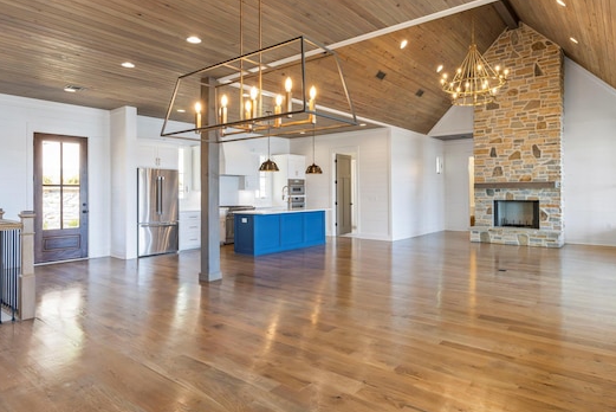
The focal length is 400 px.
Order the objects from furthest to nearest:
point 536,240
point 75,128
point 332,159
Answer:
point 332,159
point 536,240
point 75,128

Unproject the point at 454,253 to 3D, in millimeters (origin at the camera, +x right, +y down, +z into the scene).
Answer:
(2910, 948, 7937)

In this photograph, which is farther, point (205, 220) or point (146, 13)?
point (205, 220)

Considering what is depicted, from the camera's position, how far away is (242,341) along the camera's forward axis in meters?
3.40

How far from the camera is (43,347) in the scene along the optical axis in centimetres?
330

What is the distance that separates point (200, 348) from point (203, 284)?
2.25 metres

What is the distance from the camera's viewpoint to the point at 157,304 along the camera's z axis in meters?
4.49

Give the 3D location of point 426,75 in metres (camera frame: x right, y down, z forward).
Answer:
(2.51, -2.78, 8.44)

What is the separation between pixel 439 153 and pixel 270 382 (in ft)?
35.6

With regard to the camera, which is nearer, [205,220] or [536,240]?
[205,220]

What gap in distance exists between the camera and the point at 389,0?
3.58 m

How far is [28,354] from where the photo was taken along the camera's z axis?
3.16 meters

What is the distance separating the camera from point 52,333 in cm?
363

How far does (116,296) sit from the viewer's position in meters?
4.87

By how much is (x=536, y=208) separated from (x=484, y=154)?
169cm

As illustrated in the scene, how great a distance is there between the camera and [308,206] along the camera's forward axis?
1162 centimetres

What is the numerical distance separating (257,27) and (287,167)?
6.64 metres

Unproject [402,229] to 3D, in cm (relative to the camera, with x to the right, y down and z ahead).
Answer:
(248, 60, 1048)

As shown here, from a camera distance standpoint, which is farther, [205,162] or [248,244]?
[248,244]

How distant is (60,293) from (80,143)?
351 cm

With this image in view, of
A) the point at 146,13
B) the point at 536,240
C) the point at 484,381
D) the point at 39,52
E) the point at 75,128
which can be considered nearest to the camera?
the point at 484,381

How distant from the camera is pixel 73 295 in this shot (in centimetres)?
494

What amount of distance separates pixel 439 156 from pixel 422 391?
34.7ft
